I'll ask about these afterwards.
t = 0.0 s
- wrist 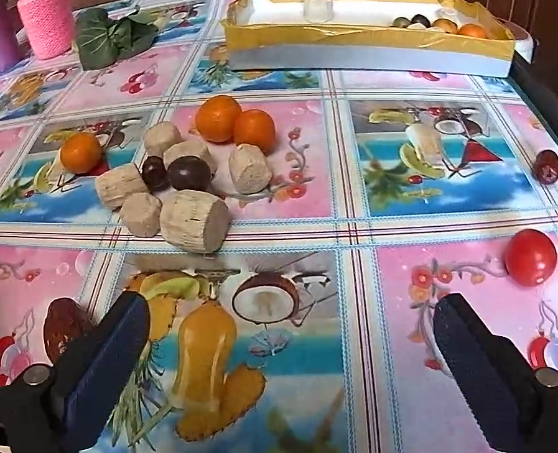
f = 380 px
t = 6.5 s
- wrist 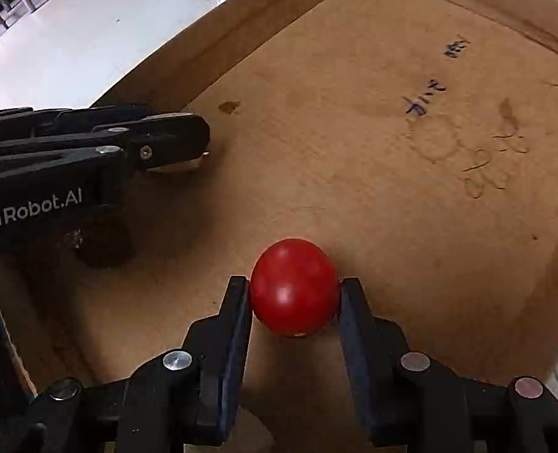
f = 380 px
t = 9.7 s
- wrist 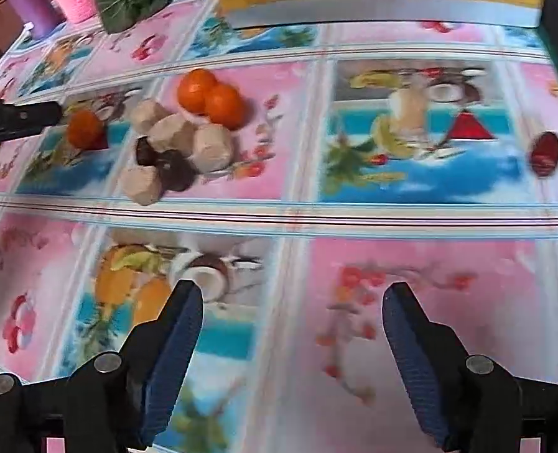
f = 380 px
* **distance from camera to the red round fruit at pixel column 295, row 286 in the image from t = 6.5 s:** 11.1 cm
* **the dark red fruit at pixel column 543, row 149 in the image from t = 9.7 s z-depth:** 17.6 cm
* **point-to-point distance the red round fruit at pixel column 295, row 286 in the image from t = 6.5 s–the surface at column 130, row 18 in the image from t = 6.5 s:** 216.1 cm
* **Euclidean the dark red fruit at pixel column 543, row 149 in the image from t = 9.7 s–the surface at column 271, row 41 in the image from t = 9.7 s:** 23.8 cm
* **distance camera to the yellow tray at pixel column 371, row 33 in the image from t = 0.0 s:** 30.0 cm
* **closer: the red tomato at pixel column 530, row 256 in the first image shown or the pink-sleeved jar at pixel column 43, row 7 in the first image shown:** the red tomato
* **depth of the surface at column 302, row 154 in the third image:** 23.8 cm
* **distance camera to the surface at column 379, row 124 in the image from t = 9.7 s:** 23.5 cm
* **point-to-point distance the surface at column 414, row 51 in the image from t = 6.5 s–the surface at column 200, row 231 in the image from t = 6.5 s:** 14.6 cm
